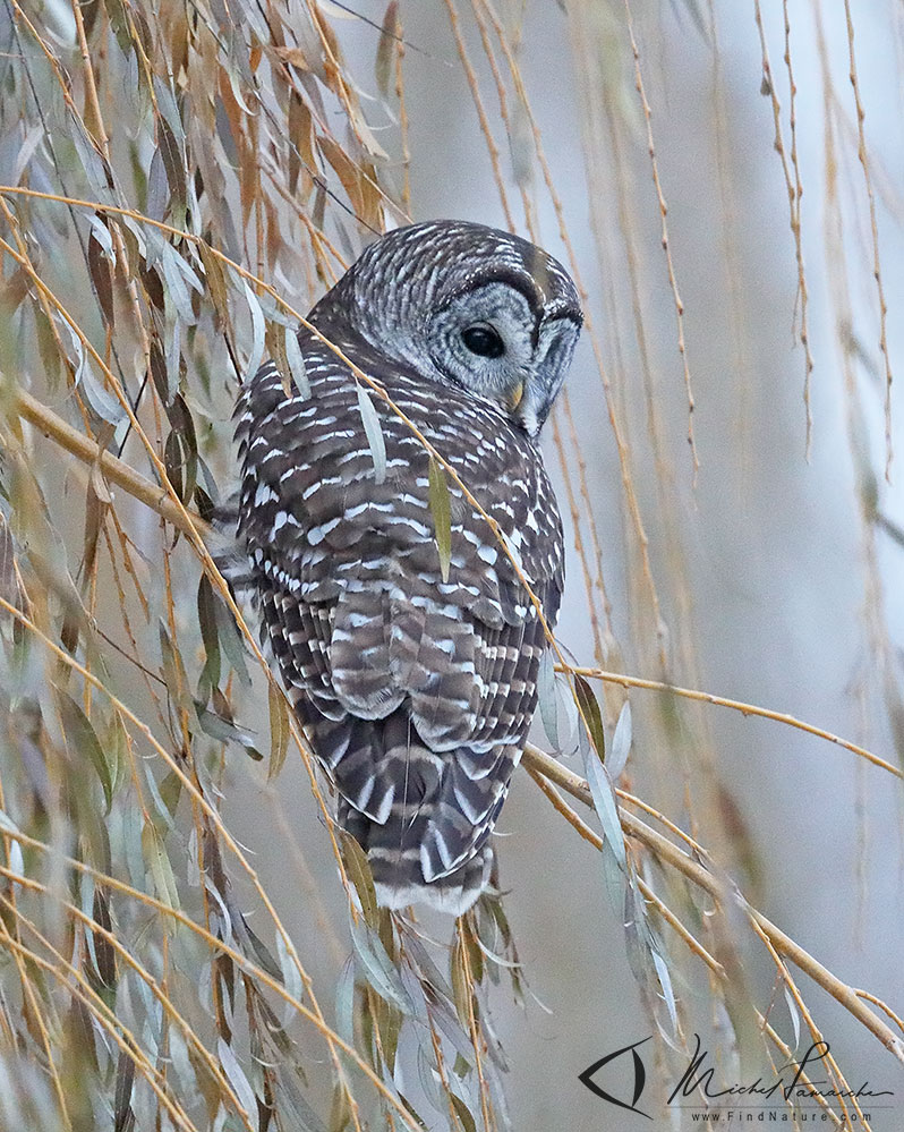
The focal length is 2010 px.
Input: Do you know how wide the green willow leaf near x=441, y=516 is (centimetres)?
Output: 1.0 cm.
